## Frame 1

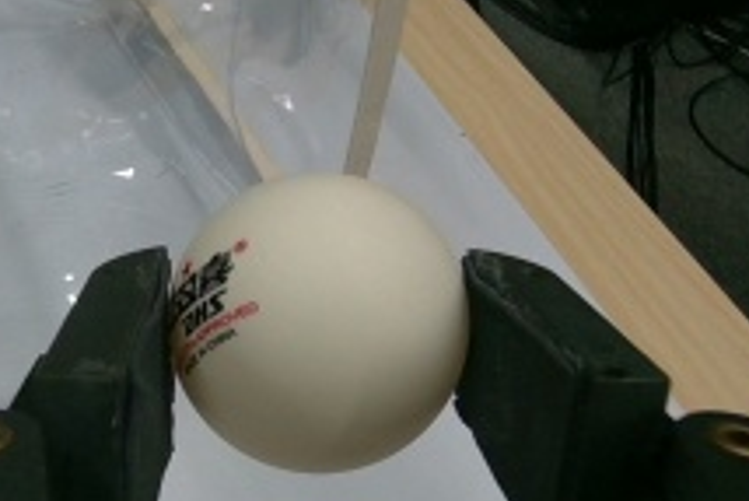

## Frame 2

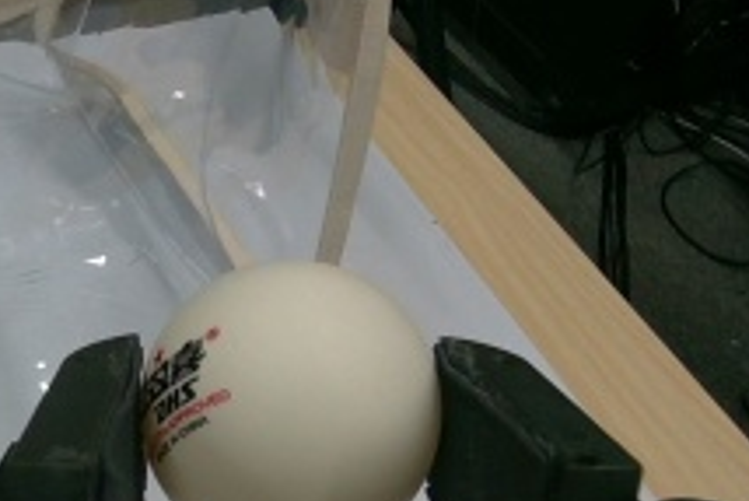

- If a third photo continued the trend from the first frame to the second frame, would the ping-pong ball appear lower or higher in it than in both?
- lower
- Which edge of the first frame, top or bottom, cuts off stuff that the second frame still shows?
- top
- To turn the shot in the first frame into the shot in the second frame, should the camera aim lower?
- no
